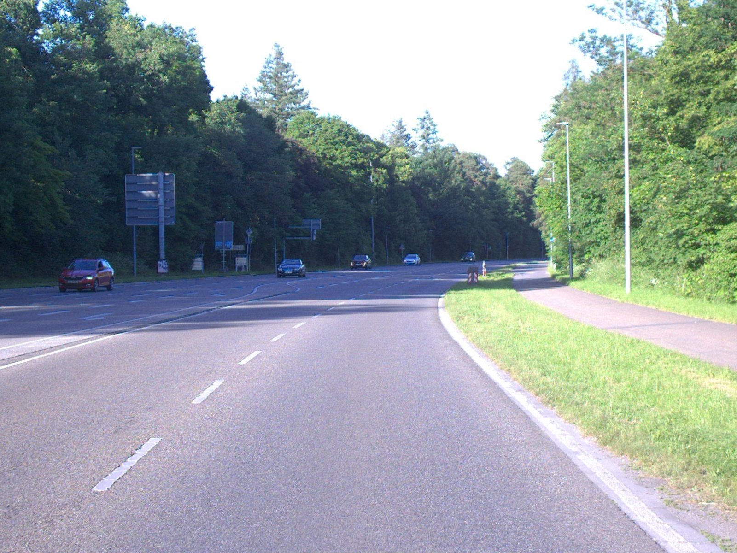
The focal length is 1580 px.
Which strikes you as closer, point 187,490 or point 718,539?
point 718,539

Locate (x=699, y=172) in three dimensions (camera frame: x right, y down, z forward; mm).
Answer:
(10780, -3369, 51376)

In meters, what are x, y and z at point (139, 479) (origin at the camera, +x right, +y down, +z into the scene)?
(-1.54, 1.36, 10.64)

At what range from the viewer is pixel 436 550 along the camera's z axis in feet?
27.1

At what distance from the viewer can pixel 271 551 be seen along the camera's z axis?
26.5 ft

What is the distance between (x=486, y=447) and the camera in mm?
12696

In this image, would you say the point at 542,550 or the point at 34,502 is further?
the point at 34,502

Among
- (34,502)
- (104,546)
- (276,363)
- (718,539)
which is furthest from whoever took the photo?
(276,363)

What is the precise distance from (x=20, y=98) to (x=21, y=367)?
3637cm

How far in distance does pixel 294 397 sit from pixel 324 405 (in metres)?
0.99

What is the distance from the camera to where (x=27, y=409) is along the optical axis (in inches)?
608

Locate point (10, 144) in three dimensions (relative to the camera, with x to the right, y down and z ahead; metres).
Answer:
(-12.63, -4.60, 55.59)

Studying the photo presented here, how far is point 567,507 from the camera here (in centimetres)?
972

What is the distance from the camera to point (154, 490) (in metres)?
10.2

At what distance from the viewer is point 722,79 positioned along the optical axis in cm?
5495

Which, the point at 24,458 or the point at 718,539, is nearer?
the point at 718,539

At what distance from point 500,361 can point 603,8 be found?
50.1 metres

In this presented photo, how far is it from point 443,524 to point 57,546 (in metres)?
2.19

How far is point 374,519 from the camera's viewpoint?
9.13 m

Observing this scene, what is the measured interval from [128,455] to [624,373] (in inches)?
395

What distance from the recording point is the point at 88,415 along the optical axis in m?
14.9

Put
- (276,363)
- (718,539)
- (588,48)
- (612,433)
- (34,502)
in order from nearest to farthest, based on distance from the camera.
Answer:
(718,539)
(34,502)
(612,433)
(276,363)
(588,48)

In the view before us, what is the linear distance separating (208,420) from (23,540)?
6.02m
